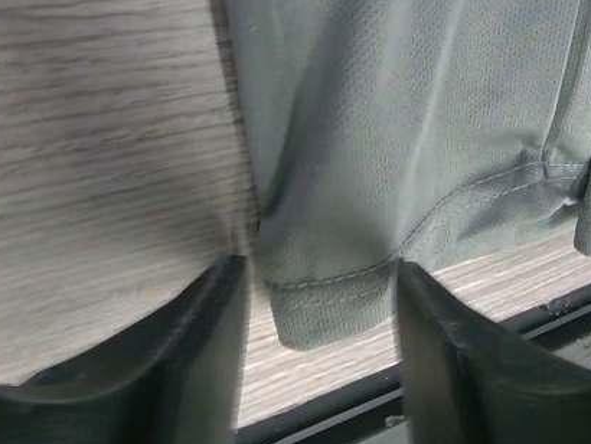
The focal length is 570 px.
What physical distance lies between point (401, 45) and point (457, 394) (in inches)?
3.17

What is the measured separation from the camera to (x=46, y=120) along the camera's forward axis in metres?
0.114

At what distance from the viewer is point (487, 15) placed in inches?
5.49

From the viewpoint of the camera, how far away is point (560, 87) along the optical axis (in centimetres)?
15.9

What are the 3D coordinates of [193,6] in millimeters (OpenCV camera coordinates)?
(-21, -44, 114)

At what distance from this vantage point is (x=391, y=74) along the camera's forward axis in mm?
129

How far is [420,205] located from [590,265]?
139 mm

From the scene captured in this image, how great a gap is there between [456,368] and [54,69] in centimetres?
9.0

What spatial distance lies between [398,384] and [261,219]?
133mm

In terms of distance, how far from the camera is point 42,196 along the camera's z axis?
122 mm

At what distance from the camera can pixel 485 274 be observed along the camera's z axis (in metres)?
0.216

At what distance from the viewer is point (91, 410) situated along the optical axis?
0.054m

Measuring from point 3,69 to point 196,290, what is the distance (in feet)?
0.181

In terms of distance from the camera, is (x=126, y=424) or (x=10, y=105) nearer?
(x=126, y=424)

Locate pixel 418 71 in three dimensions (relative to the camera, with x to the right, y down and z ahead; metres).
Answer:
(0.030, -0.036, 0.134)

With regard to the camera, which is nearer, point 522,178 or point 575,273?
point 522,178

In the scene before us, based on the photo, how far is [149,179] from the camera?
0.131m

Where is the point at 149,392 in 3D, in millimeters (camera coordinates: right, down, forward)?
(-18, 21, 71)

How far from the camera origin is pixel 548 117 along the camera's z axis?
0.165 metres

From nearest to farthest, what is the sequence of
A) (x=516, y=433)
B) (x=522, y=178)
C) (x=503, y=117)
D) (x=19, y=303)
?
(x=516, y=433)
(x=19, y=303)
(x=503, y=117)
(x=522, y=178)

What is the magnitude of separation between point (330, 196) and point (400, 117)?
0.026m

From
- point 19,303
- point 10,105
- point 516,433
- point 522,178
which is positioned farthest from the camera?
point 522,178

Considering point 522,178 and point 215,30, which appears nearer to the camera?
point 215,30
